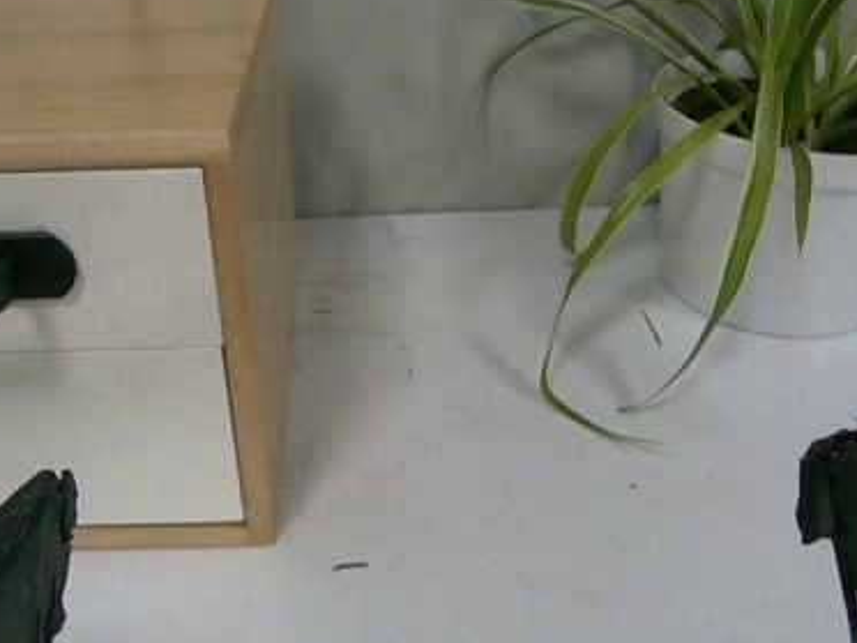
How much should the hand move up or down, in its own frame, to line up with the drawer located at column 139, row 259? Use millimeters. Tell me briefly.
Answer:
Shift 100 millimeters down.
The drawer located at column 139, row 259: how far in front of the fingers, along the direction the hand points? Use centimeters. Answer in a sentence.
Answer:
In the pointing direction, the distance still to close between the jaws and the drawer located at column 139, row 259 is 22.5 centimeters.
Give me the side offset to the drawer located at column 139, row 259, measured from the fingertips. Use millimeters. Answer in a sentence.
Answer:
The side offset from the fingertips to the drawer located at column 139, row 259 works out to 82 millimeters to the left.
